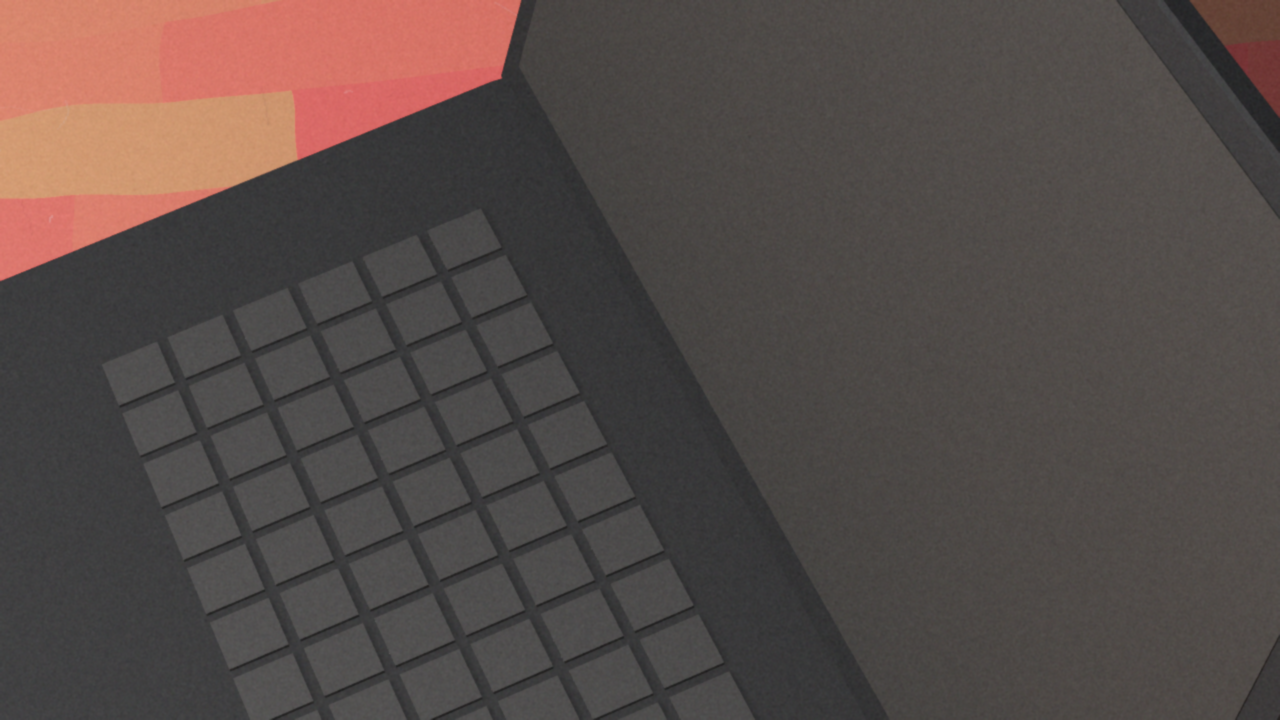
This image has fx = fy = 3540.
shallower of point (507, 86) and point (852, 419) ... point (852, 419)
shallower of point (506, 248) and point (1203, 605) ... point (1203, 605)
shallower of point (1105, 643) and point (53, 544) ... point (1105, 643)
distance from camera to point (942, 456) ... 80.4 cm
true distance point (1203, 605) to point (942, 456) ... 10.2 cm
